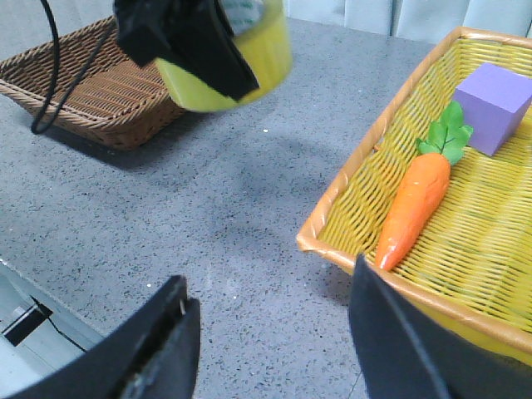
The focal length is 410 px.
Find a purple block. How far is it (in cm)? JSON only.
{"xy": [491, 97], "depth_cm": 39.8}
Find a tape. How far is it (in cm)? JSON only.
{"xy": [258, 61], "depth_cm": 29.6}
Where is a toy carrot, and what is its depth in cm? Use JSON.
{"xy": [415, 200], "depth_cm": 34.7}
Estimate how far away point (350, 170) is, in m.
0.340
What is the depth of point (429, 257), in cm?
34.0
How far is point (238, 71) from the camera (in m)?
0.260
